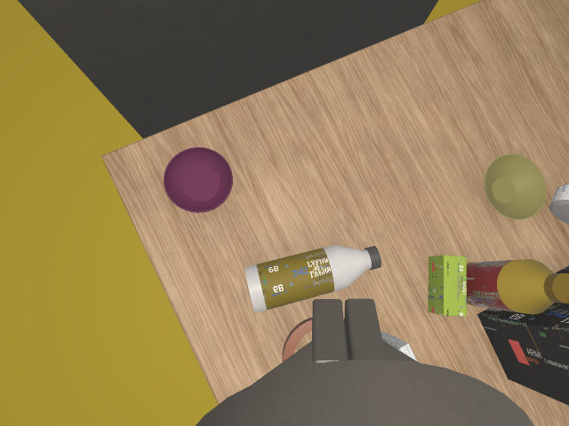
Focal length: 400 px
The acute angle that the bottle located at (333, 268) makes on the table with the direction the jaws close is 14°.
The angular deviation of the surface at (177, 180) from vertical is 59°.
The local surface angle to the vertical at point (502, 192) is 90°.
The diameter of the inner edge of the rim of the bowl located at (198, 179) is 0.084 m.
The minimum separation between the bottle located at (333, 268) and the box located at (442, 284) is 0.079 m.
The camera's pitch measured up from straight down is 9°.
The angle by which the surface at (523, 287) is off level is 63°.
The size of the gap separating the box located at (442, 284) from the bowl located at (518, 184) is 0.088 m.
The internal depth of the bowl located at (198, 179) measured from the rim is 0.021 m.
